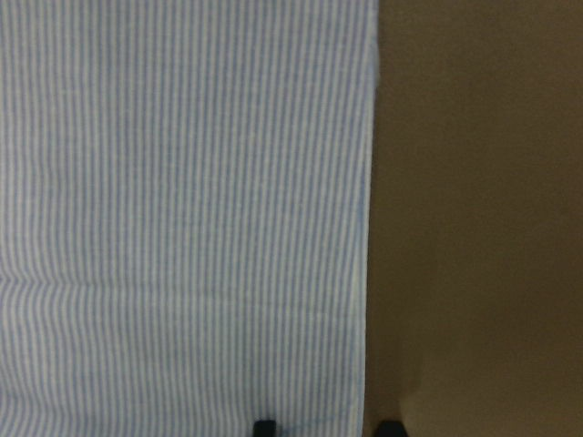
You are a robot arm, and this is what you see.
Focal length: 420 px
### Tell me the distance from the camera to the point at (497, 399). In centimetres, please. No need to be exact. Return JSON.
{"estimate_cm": 15}

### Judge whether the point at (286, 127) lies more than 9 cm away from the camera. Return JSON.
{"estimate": true}

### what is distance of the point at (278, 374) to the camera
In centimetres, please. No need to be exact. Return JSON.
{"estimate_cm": 15}

